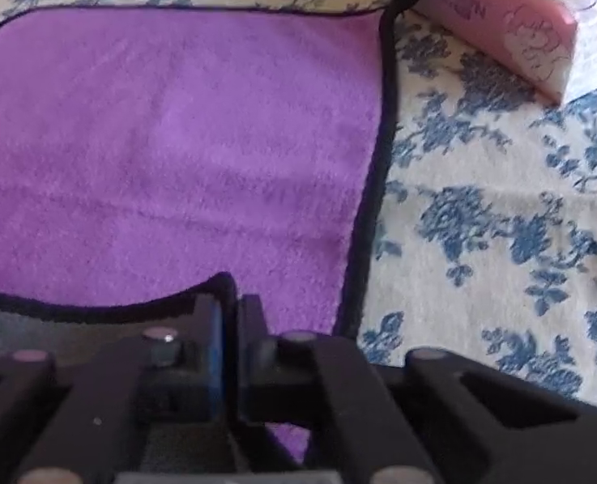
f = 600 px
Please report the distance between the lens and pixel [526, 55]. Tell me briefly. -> Around 30.7 centimeters.
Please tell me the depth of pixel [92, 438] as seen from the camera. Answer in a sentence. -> Pixel [92, 438] sits about 6.5 centimeters away.
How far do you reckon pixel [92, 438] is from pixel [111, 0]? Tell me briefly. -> 41.9 centimeters or so.
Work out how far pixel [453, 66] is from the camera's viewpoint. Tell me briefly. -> Depth: 33.6 centimeters.
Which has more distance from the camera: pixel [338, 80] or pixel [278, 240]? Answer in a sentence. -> That would be pixel [338, 80].
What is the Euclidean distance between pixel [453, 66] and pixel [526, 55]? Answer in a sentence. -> I get 4.7 centimeters.
